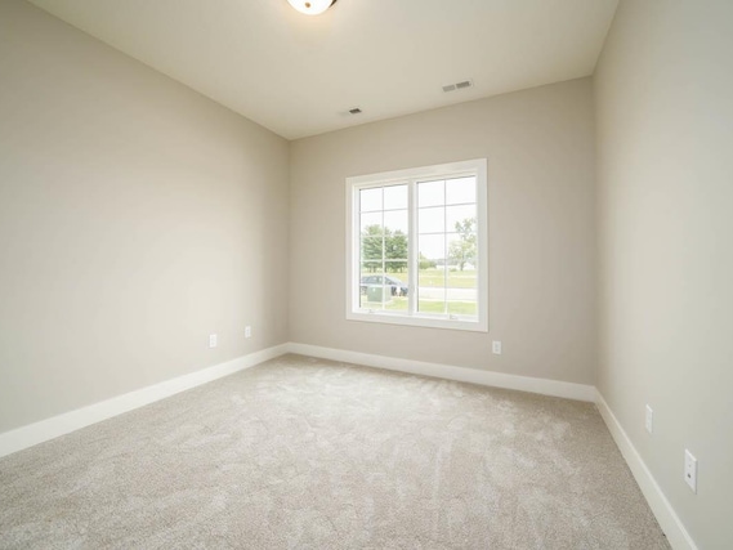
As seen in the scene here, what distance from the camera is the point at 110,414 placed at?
2489 millimetres

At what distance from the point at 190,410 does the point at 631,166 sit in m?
3.59

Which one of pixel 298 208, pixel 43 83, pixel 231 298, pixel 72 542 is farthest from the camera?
pixel 298 208

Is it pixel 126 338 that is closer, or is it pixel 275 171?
pixel 126 338

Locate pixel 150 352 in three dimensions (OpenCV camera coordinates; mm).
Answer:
(-1885, 679, 2775)

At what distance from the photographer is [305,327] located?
4.14 m

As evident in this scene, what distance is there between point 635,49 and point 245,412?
3.56 m

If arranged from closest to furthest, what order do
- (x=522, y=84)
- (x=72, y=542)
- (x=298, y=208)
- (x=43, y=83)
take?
(x=72, y=542), (x=43, y=83), (x=522, y=84), (x=298, y=208)

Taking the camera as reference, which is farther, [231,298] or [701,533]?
[231,298]

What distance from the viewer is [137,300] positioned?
2686 mm

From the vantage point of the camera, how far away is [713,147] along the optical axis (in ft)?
3.32

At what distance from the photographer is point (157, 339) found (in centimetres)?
283

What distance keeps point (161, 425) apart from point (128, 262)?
4.37 feet

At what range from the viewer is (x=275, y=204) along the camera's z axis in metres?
4.05

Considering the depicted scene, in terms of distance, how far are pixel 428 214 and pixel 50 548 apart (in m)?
3.45

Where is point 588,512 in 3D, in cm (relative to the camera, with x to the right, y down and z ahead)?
(106, 113, 140)

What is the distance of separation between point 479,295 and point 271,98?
2942 mm

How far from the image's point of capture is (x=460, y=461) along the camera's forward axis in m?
1.82

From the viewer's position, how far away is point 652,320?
1.49 m

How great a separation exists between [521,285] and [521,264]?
0.20 metres

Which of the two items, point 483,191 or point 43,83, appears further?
point 483,191

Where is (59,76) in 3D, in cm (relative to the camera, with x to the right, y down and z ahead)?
(-213, -139, 224)

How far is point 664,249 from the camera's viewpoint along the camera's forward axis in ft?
4.47
